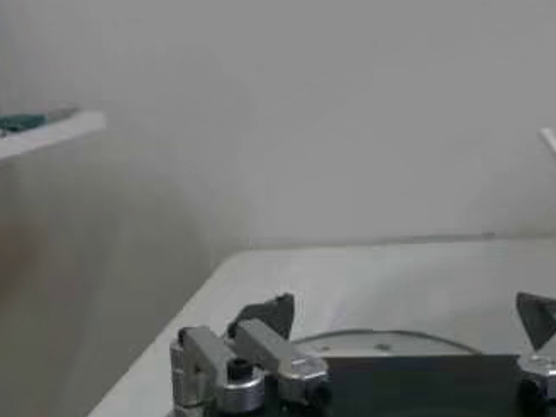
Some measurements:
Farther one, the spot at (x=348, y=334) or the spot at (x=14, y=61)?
The spot at (x=14, y=61).
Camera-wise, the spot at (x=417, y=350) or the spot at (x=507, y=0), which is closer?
The spot at (x=417, y=350).
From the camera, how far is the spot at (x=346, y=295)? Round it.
Approximately 24 in.
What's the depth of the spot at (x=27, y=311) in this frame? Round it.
Approximately 37 in.
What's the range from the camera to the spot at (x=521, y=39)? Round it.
Approximately 24 in.
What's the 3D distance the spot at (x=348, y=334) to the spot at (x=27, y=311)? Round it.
Approximately 24 in.
